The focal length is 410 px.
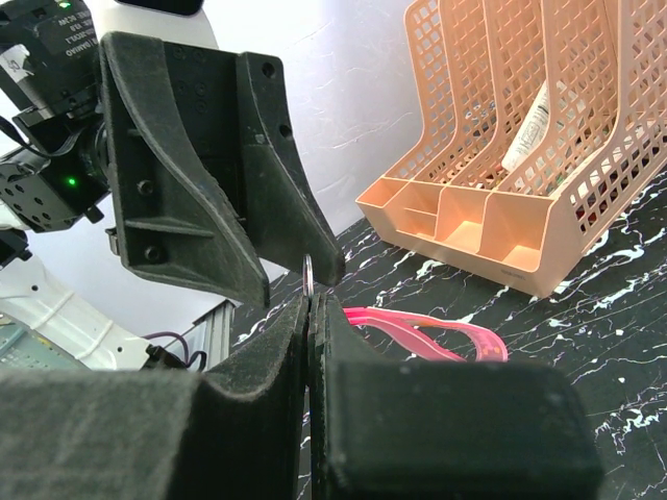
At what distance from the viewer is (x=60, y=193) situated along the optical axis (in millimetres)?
265

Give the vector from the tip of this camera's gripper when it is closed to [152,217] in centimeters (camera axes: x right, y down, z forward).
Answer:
(-7.2, -3.3, 3.1)

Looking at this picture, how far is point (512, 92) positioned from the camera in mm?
559

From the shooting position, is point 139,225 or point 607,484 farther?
point 139,225

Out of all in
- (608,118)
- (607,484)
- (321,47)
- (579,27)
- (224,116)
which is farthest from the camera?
(321,47)

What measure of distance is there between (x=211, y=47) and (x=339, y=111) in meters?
0.57

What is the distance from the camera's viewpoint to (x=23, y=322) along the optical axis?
45.9 centimetres

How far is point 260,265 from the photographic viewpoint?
149mm

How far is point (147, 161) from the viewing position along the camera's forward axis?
0.572ft

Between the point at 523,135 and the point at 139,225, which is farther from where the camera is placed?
the point at 523,135

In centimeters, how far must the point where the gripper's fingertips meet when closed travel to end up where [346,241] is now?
63.8

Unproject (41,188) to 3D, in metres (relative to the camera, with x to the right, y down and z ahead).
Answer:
(-0.191, -0.043, 0.264)

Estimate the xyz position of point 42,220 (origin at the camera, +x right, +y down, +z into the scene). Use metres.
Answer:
(-0.210, -0.024, 0.291)

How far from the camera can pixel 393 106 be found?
30.22 inches

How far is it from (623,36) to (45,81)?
1.607ft

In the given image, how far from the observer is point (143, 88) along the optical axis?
16.1 cm

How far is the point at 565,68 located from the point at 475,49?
0.17 m

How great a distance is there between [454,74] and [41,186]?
55.4 cm

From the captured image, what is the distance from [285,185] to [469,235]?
0.42m

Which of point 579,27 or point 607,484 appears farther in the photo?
point 579,27

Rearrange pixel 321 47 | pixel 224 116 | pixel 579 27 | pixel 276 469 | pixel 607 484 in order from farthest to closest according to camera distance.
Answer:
1. pixel 321 47
2. pixel 579 27
3. pixel 224 116
4. pixel 276 469
5. pixel 607 484

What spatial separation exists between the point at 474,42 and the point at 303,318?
0.63 metres

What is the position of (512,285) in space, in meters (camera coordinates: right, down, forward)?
(0.205, 0.037, 0.470)

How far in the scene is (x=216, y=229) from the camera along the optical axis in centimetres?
15.7

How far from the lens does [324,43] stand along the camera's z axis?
0.70 metres

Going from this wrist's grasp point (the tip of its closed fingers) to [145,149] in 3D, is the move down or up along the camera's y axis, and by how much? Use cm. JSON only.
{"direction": "up", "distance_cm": 6.1}

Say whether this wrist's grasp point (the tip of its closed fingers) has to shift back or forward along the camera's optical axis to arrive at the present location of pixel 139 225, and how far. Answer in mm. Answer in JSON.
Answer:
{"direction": "forward", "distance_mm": 23}
